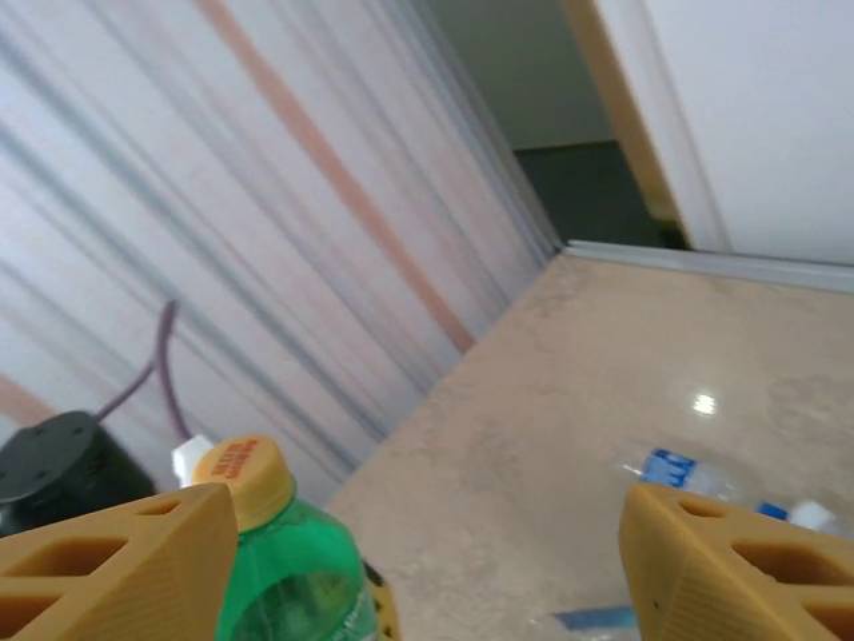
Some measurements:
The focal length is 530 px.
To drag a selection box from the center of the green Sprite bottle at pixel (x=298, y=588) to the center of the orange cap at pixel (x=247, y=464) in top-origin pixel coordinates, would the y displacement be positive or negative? negative
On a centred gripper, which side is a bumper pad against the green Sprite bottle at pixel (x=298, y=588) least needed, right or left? right
